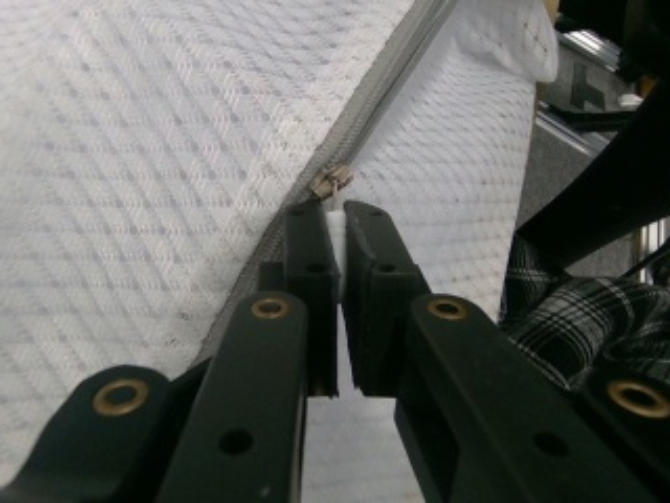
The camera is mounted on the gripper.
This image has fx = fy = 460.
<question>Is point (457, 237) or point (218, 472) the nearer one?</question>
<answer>Point (218, 472).</answer>
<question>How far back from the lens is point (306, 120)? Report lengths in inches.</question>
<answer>Approx. 5.5 inches.</answer>
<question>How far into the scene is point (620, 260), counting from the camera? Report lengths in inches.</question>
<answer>Approx. 43.9 inches.</answer>
